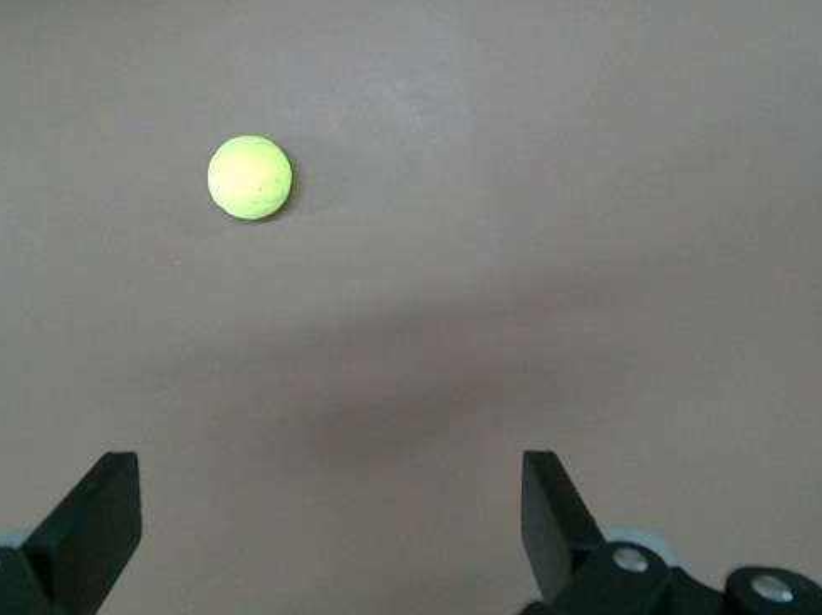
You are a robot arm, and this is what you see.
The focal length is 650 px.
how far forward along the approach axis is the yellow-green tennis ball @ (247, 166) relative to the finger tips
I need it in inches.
15.4 inches.
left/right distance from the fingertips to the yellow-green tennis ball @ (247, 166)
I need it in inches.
Left by 3.8 inches.
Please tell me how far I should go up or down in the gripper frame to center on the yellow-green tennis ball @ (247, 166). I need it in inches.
Up by 2.9 inches.
